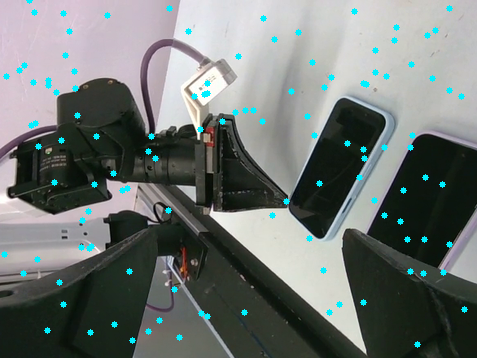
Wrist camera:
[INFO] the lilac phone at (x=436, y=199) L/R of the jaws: right
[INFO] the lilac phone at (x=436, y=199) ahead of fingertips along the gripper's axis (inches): 3.1
